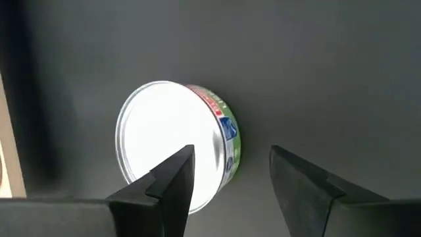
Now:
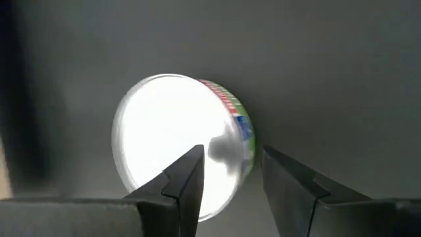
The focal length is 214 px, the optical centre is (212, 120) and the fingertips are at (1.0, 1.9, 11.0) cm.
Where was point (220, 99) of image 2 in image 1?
[206, 103]
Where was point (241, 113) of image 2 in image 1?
[225, 115]
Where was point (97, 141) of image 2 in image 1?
[102, 143]
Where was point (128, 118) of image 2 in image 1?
[130, 123]
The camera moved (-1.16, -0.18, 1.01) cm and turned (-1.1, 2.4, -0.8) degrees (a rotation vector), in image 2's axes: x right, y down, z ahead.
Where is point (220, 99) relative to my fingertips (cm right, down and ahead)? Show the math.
Same point in image 1: (206, 103)
Lens distortion: small
Without the rotation = (206, 103) rotated by (1.1, -2.4, 0.8) degrees = (197, 99)
Parallax in x = 197 - 220 = -23 px
Pixels from centre = 197 - 212 = -15 px
Depth = (focal length * move right - pixels from centre * move ahead) / parallax = (214 * (-1.16) - (-15) * 1.01) / (-23) = (-248.24 - (-15.15)) / (-23) = -233.09 / (-23) = 10.1 cm
Right of the camera = (x - centre x) * depth / focal length = (220 - 212) * 10.1 / 214 = 0.4 cm
Down from the camera = (y - centre y) * depth / focal length = (99 - 120) * 10.1 / 214 = -1.0 cm
From the fingertips = (right, down, depth) - fingertips = (0.4, -1.0, 10.1) - (1.0, 1.9, 11.0) = (-0.6, -2.9, -0.9) cm
Is that point where the fingertips would close? no
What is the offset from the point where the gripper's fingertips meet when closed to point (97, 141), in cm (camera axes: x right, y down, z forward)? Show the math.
Same point in image 1: (102, 143)
Lens distortion: small
Without the rotation = (102, 143) rotated by (1.1, -2.4, 0.8) degrees = (90, 138)
Parallax in x = 90 - 97 = -7 px, too small to triangulate
Depth: about 19.1 cm
Right of the camera = (x - centre x) * depth / focal length = (97 - 212) * 19.1 / 214 = -10.3 cm
Down from the camera = (y - centre y) * depth / focal length = (141 - 120) * 19.1 / 214 = 1.9 cm
From the fingertips = (right, down, depth) - fingertips = (-10.3, 1.9, 19.1) - (1.0, 1.9, 11.0) = (-11.3, 0.0, 8.1) cm
Is that point where the fingertips would close? no
